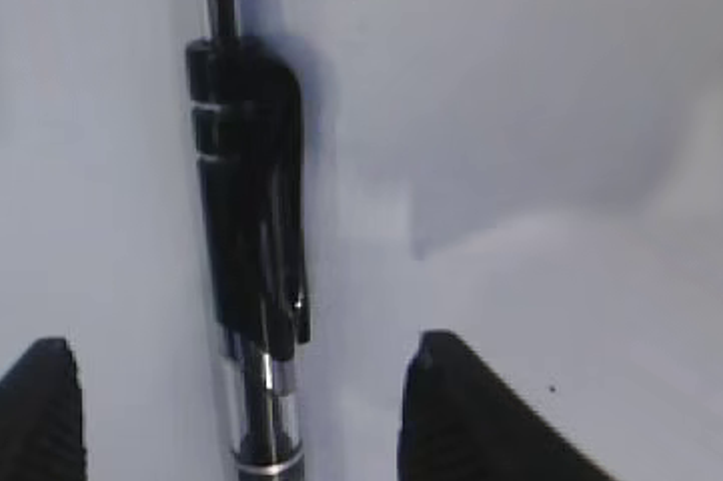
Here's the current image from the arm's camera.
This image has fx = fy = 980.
The fingertips would draw level with the black pen at (247,101) after a forward move of 3 cm.
